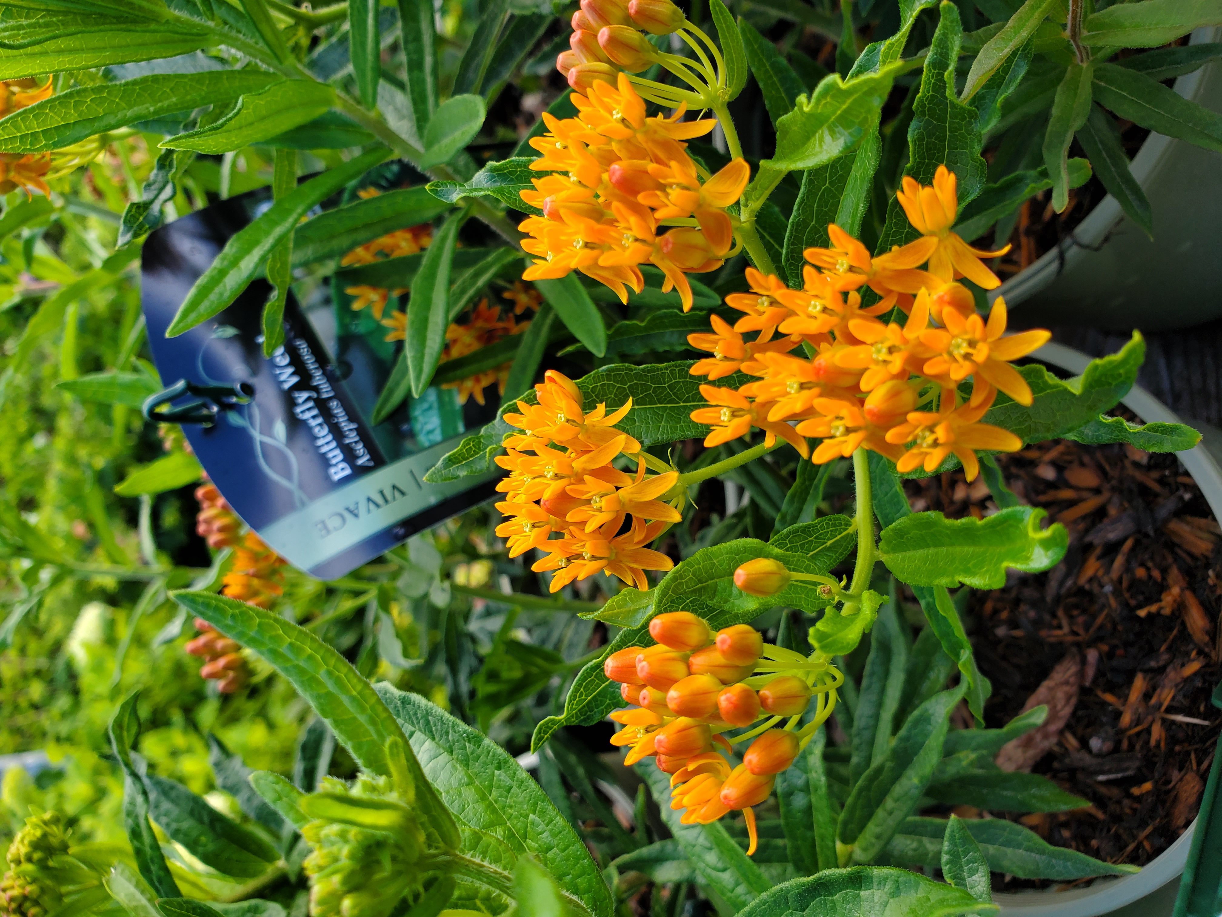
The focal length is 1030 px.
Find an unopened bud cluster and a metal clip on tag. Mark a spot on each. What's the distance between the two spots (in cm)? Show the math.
Unopened bud cluster: pixel (706, 709), depth ≈ 17.4 cm
Metal clip on tag: pixel (196, 407), depth ≈ 30.5 cm
Gap in the image plane ≈ 15.1 cm
Depth gap = 30.5 - 17.4 = 13.1 cm
Total distance = √(gap in the image plane² + depth gap²) = √(15.1² + 13.1²) = 20.0 cm
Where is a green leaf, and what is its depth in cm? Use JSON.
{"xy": [612, 390], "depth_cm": 21.3}
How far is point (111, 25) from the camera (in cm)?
24.4
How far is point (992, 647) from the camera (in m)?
0.330
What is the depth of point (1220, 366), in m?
0.308
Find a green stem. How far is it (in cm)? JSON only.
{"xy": [863, 525], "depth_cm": 18.9}
